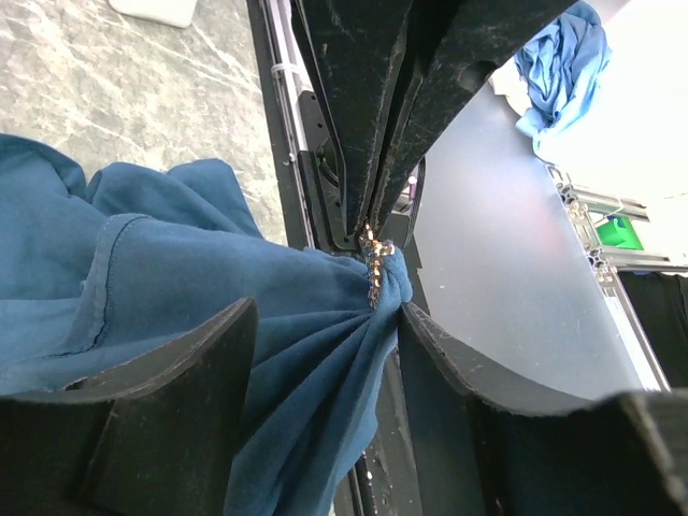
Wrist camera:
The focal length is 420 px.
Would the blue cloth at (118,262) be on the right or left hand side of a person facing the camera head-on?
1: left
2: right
2
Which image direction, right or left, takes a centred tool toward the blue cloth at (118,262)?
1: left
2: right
1
